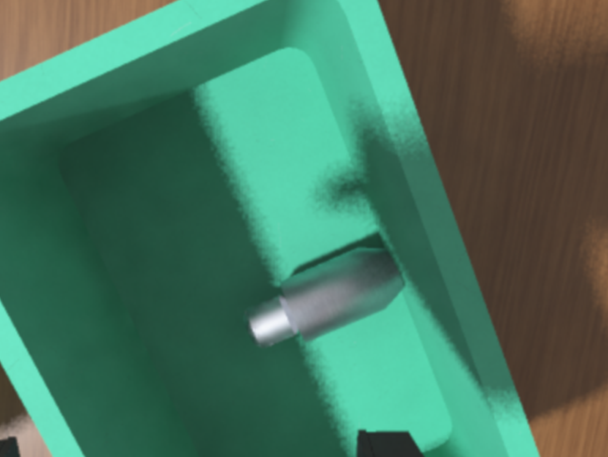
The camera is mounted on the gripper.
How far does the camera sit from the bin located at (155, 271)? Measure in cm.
Roughly 17.5 cm.
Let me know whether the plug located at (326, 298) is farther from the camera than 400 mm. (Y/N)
N.
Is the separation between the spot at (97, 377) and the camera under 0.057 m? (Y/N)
N.
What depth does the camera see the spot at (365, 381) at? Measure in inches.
Roughly 7.3 in.
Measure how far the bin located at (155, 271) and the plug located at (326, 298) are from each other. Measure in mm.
Roughly 53 mm.
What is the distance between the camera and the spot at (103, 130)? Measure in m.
Roughly 0.168 m.
